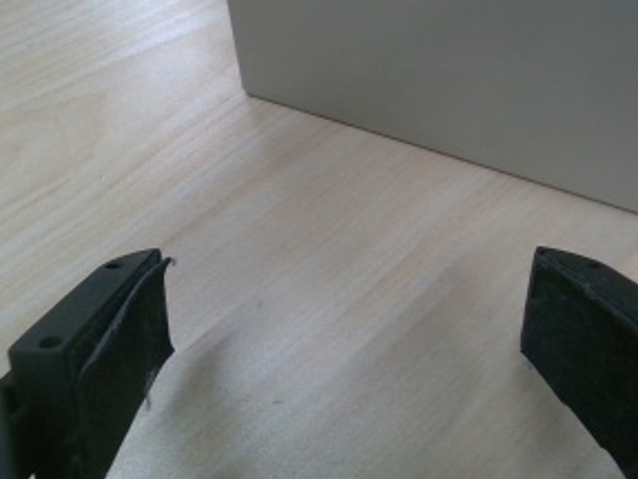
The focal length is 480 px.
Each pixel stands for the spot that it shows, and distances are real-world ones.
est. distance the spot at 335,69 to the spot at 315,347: 3 in.
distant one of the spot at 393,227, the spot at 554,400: The spot at 393,227.
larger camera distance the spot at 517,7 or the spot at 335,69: The spot at 335,69.
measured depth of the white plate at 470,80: 5 in.
